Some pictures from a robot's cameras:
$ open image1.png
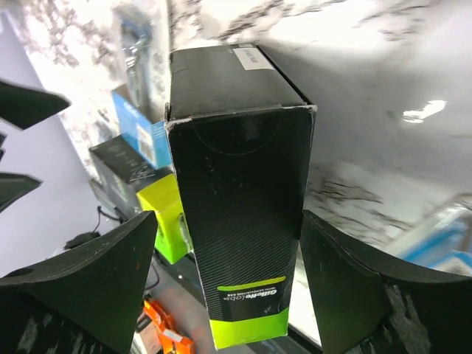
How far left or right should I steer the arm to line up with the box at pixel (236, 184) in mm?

right: 5 mm

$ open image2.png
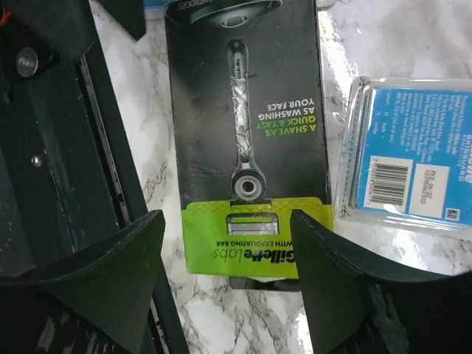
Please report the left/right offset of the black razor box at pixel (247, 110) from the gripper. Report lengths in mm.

right: 12 mm

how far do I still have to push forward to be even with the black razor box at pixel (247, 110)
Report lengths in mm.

66 mm

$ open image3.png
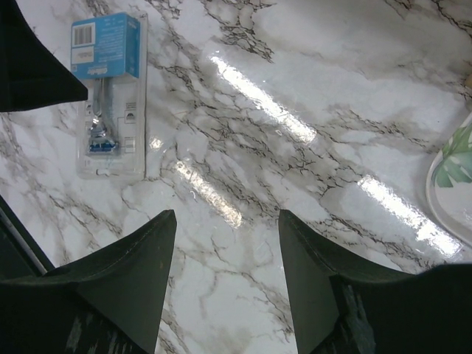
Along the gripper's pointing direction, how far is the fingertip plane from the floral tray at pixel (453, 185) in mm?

67 mm

